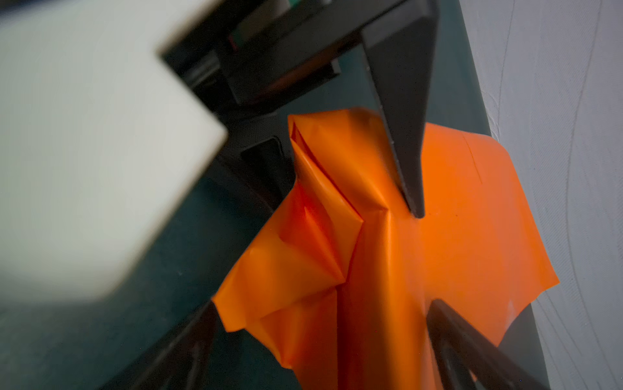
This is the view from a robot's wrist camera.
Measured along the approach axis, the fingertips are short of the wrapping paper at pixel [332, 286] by 1.1 cm.
